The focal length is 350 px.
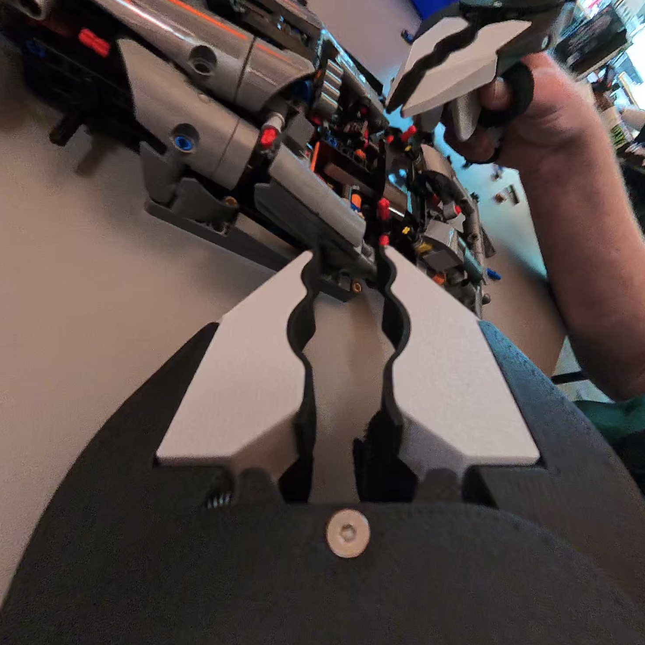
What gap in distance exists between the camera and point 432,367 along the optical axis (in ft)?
0.262

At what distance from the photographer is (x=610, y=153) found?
268 millimetres

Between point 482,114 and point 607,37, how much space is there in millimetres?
1785

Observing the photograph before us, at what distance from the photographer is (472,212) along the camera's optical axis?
8.56 inches

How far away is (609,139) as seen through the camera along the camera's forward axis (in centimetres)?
26.5

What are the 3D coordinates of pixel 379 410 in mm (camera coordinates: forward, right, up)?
(180, 30, -43)

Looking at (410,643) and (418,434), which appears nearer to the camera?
(410,643)

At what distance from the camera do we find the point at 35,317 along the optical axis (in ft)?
0.380

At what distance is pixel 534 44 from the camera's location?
7.37 inches

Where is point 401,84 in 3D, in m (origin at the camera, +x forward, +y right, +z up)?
(0.198, 0.049, 0.145)

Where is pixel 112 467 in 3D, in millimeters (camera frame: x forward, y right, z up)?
(67, -36, -24)

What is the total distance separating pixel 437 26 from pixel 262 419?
287mm

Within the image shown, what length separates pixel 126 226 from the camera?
0.137 metres

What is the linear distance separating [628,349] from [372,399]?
1.022ft

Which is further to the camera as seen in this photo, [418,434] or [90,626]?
[418,434]

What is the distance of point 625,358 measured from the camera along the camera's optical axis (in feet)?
1.088

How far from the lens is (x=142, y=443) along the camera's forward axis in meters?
0.070

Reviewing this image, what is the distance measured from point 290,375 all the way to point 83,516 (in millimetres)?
40

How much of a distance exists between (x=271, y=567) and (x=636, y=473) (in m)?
0.252

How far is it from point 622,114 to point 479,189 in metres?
1.885
